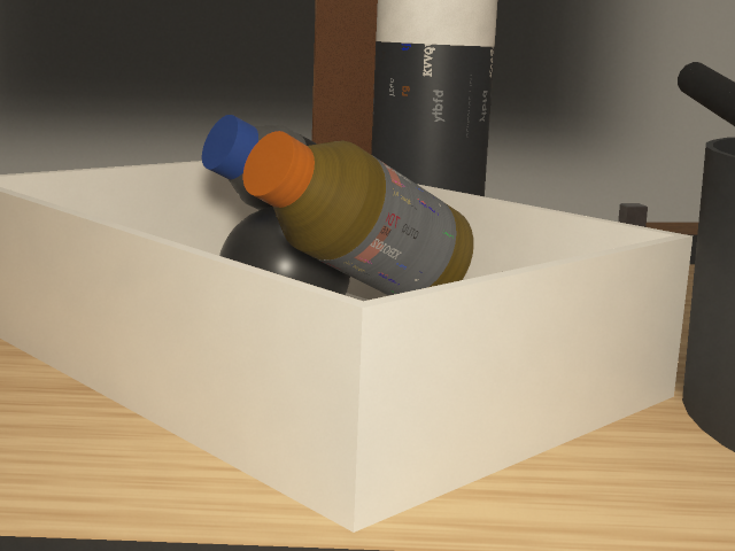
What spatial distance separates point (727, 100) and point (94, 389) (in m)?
0.392

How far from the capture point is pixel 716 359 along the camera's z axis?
0.408m

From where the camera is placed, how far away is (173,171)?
597 mm

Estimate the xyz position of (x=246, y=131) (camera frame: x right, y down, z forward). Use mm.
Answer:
(-60, -72, 502)

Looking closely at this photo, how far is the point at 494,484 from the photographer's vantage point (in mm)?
362

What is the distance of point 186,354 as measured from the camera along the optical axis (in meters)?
0.382

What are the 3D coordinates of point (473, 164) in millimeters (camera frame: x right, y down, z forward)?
(67, -70, 637)

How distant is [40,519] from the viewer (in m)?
0.325

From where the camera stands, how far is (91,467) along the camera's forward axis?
1.193ft

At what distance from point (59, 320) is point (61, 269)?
2.5cm

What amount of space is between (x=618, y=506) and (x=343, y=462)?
100 mm

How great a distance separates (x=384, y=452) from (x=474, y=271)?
21.7 centimetres

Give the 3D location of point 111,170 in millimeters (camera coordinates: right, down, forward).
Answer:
(-144, -59, 569)

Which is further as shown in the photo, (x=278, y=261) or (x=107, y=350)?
(x=278, y=261)

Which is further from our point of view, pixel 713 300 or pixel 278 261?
pixel 278 261

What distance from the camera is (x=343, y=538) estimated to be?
12.59 inches

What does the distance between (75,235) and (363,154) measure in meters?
0.129

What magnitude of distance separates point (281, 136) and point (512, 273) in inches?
5.02

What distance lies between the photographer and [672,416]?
436 mm

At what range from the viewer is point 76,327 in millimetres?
444
